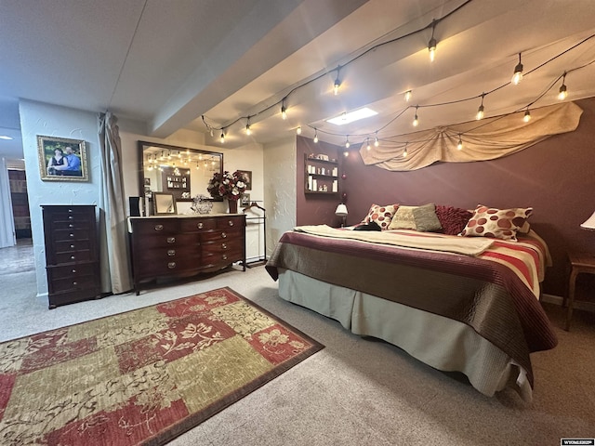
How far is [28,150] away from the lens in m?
2.50

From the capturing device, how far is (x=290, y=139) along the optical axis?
12.8 ft

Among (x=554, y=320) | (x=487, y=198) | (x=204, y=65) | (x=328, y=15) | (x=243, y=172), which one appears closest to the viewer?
(x=328, y=15)

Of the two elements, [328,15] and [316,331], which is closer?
[328,15]

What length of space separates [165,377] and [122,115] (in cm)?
311

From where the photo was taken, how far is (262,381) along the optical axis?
4.77 ft

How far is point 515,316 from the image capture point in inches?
47.8

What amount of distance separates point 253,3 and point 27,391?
2624 millimetres

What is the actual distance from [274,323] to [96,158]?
295 cm

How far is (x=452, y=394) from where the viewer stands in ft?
4.47

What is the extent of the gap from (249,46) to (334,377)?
84.2 inches

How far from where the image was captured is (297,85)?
2.14 meters

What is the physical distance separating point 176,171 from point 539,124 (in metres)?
4.63

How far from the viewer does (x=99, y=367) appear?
157cm

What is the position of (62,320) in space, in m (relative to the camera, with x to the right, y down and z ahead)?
(-2.25, 0.93, 2.21)

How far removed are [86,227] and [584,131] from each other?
18.0ft

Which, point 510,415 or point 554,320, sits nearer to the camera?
point 510,415

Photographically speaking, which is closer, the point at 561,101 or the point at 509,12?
the point at 509,12

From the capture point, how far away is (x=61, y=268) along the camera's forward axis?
250cm

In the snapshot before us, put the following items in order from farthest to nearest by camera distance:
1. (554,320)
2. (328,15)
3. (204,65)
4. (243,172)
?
1. (243,172)
2. (554,320)
3. (204,65)
4. (328,15)

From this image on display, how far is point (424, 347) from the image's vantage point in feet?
5.14

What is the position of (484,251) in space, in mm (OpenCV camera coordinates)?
(1375, 208, 1690)

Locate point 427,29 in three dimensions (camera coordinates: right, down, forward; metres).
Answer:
(0.77, -1.15, 1.36)
